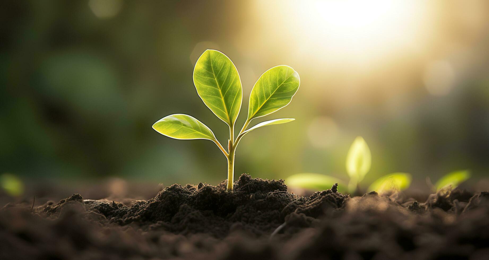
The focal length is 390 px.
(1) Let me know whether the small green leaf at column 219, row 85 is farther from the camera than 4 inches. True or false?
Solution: true
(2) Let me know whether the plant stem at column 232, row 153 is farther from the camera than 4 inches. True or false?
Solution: true
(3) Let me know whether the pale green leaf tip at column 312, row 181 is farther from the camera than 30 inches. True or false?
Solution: false
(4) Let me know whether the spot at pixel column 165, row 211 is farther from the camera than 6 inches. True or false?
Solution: true
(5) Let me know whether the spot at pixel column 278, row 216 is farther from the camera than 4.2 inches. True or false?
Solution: true
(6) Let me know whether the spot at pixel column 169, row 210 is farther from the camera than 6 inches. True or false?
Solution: true
